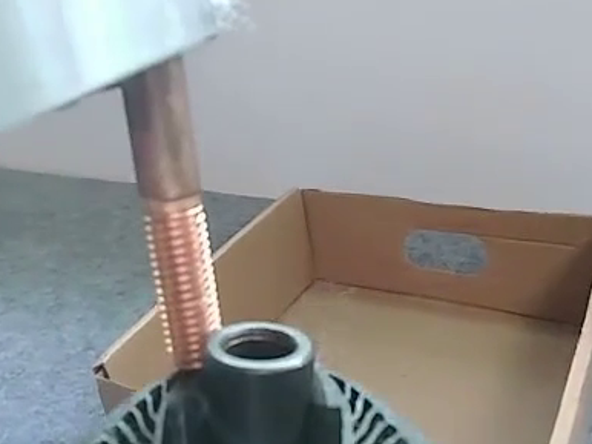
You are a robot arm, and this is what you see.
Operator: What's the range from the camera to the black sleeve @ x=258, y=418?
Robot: 10.5 cm
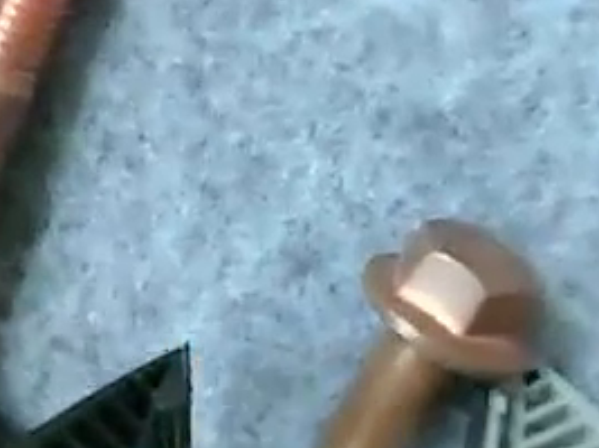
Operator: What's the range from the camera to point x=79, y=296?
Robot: 11.8 cm
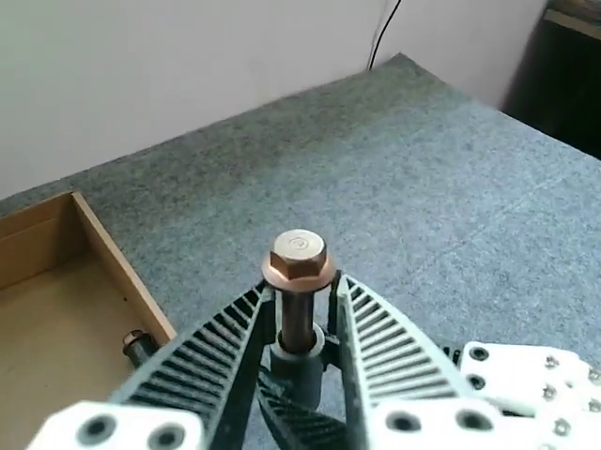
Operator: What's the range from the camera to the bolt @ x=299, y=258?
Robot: 10.9 cm
